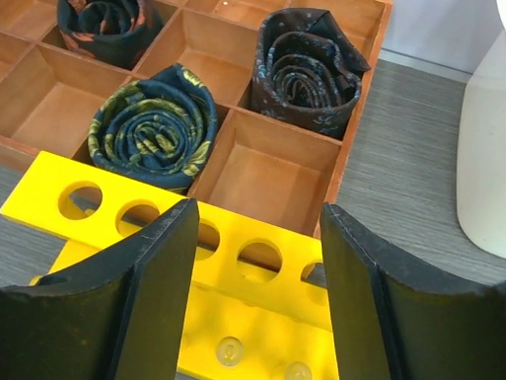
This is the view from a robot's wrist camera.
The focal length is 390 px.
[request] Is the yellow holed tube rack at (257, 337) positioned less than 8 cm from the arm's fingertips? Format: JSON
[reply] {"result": false}
